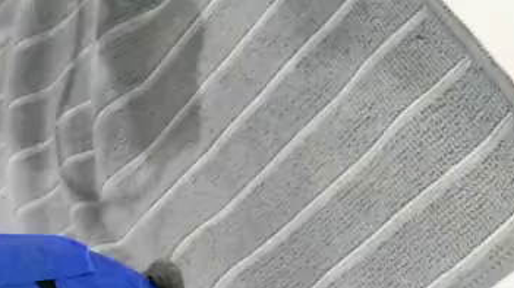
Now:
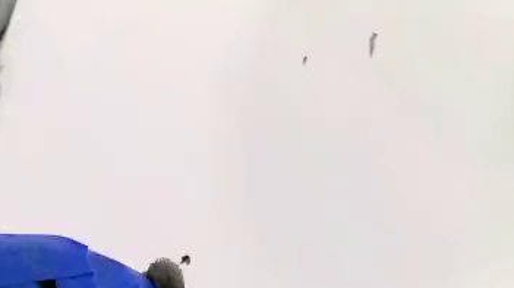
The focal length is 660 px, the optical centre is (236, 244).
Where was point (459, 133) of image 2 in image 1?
out of view
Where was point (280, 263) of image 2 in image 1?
out of view
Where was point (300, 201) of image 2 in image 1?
out of view
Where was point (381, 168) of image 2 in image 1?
out of view
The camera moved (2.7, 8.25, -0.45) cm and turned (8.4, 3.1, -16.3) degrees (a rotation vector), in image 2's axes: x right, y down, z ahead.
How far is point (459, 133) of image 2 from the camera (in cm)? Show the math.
Same point in image 1: out of view, so can't triangulate
Depth by eye ≈ 18.0 cm
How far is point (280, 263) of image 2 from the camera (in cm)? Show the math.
Same point in image 1: out of view, so can't triangulate
Depth by eye ≈ 19.4 cm
